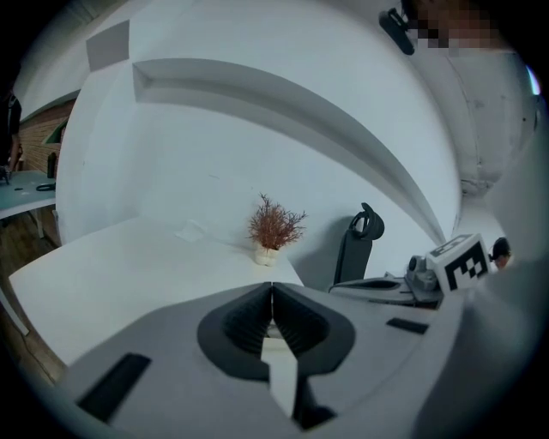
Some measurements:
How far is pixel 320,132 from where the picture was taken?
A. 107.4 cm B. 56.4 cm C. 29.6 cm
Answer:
B.
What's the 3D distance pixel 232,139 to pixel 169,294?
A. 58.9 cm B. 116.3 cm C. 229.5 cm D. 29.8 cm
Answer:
A.
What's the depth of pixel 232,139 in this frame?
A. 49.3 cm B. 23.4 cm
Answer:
A.
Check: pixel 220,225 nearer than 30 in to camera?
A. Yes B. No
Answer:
A.
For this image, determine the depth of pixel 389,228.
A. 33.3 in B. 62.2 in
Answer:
A.
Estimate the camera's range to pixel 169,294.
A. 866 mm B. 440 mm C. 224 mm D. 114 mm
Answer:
C.
